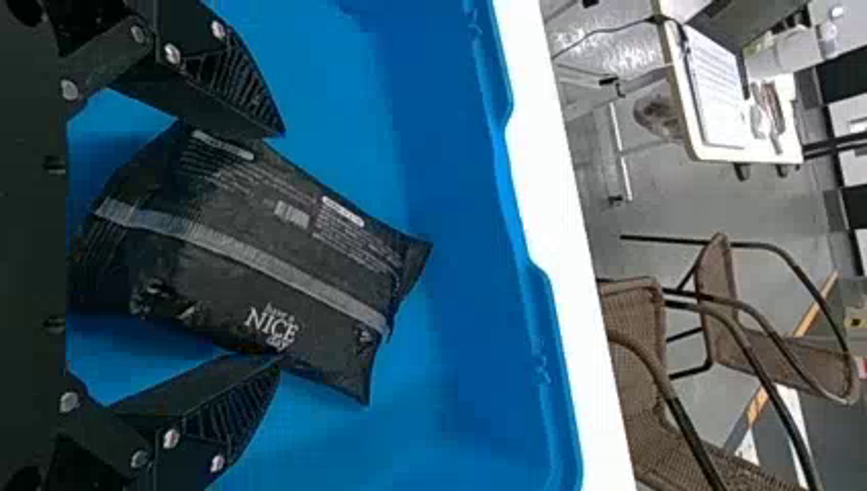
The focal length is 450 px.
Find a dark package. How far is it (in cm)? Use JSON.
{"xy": [223, 248], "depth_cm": 16.6}
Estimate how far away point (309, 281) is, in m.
0.19
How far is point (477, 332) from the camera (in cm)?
24.2
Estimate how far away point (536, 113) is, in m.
0.39
